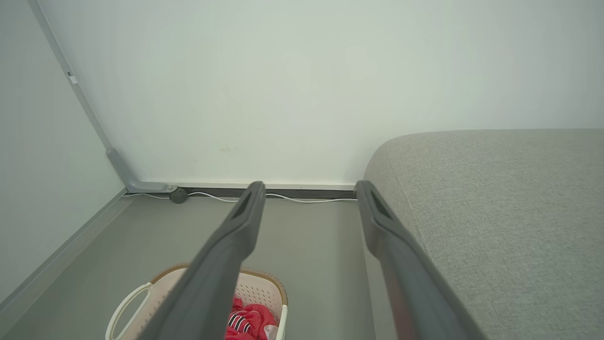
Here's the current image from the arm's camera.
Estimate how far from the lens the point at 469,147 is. 36.9 centimetres.
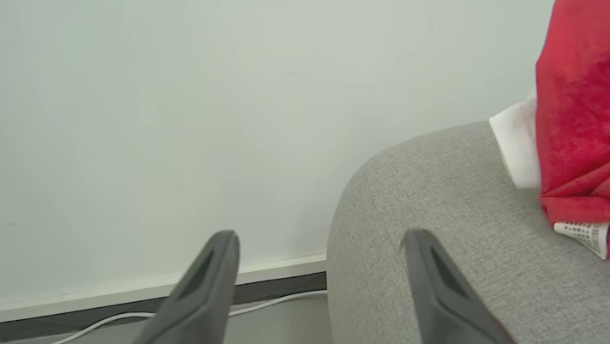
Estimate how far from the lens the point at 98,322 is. 57.9 centimetres.
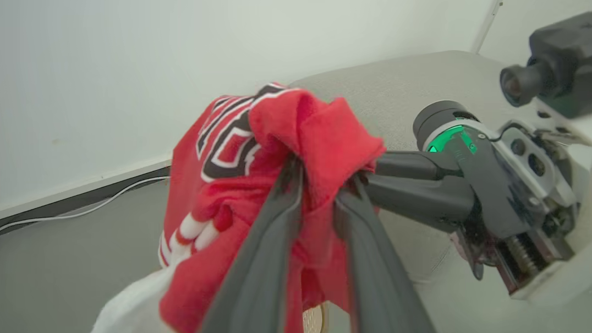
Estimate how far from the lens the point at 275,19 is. 66.5 centimetres.
